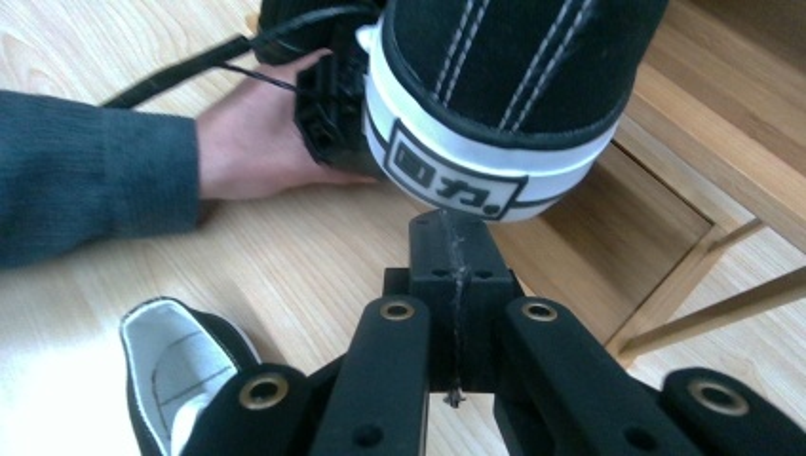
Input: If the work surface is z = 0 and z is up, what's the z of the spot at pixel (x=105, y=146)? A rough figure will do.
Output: 9 centimeters
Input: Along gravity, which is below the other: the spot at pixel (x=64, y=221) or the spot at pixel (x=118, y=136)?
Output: the spot at pixel (x=64, y=221)
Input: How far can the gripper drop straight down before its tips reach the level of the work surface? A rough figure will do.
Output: 19 centimeters
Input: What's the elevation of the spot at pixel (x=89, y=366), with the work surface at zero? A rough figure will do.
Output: 0 centimeters
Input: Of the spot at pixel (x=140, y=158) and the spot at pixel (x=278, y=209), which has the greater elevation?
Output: the spot at pixel (x=140, y=158)
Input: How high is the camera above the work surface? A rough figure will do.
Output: 29 centimeters
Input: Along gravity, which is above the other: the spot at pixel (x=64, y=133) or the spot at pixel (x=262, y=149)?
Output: the spot at pixel (x=64, y=133)
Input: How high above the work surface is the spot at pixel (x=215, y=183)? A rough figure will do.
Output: 6 centimeters
